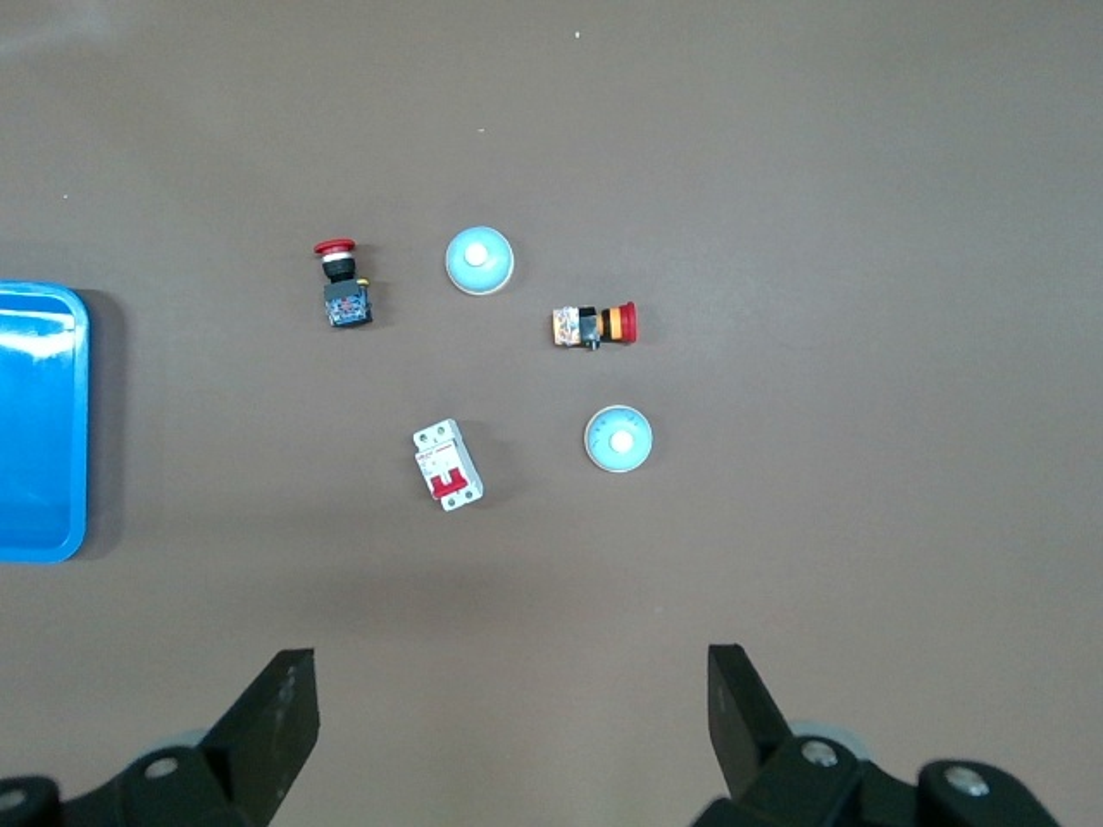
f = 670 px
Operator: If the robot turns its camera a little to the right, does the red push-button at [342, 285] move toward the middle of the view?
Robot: No
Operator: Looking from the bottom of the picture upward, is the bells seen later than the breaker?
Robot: Yes
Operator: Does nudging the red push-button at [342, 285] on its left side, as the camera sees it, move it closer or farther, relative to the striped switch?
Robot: Closer
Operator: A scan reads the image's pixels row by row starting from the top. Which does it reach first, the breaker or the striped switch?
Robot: The striped switch
